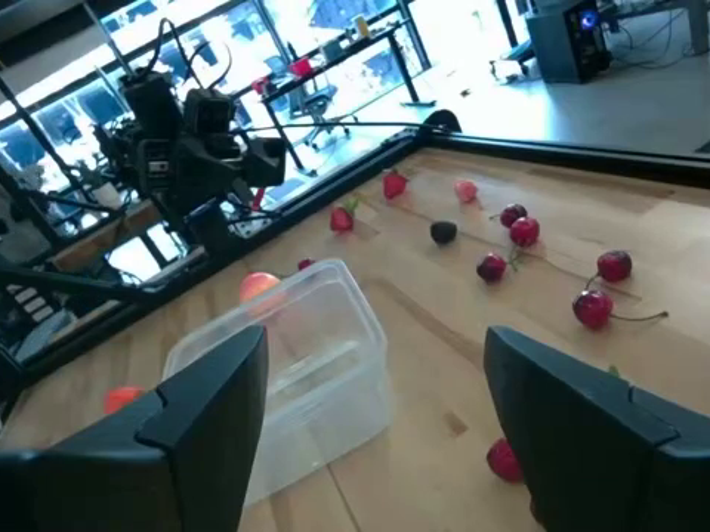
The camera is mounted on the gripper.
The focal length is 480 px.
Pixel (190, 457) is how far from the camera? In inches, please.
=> 2.4 in.
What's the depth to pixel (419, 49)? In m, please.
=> 3.926 m.
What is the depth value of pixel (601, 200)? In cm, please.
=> 43.6 cm.
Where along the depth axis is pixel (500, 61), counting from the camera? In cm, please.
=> 404.4 cm.
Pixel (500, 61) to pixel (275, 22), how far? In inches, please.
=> 73.8 in.
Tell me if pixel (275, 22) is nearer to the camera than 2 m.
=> No.
